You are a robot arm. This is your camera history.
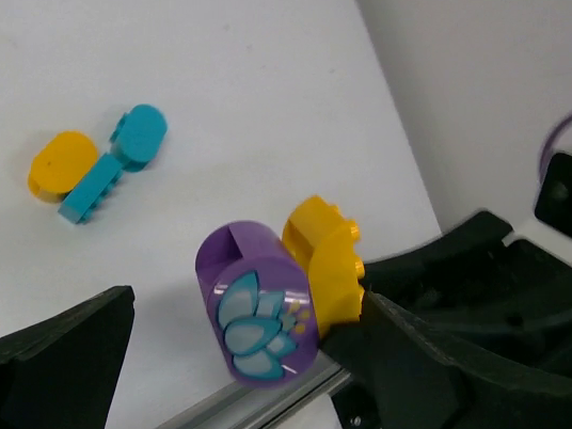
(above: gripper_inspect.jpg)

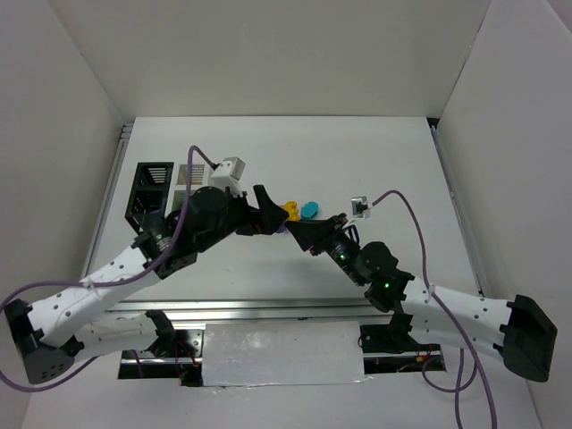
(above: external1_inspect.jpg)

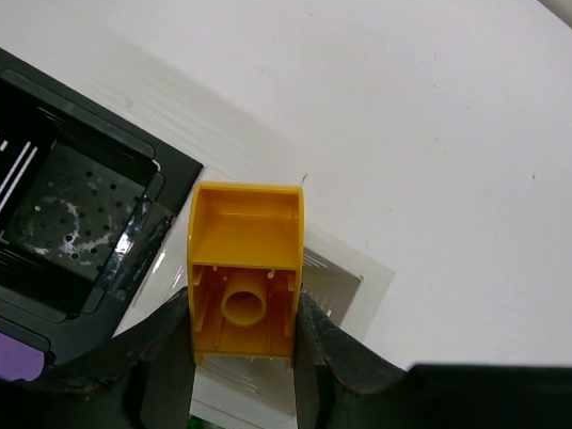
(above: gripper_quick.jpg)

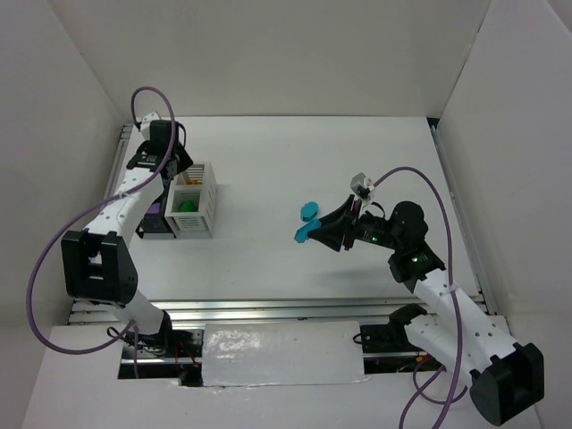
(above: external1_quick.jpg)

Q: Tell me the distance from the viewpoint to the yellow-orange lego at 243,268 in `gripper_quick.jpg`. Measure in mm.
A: Around 134 millimeters.
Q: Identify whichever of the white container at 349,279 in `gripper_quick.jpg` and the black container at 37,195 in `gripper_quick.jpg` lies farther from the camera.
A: My answer is the black container.
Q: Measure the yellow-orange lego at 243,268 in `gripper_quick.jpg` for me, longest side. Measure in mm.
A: close to 54 millimeters
